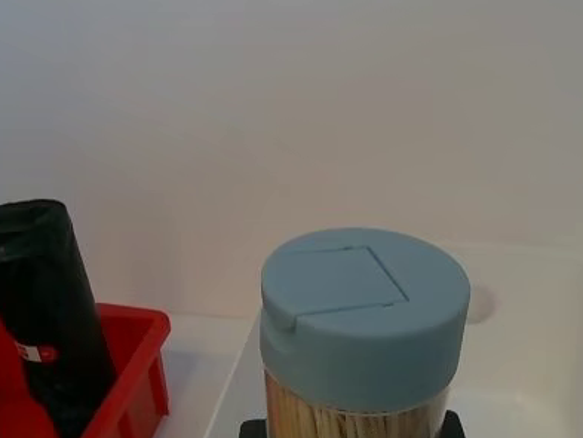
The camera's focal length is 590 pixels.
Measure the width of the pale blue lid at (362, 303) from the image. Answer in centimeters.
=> 4 cm.
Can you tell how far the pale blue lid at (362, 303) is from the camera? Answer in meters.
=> 0.12 m.
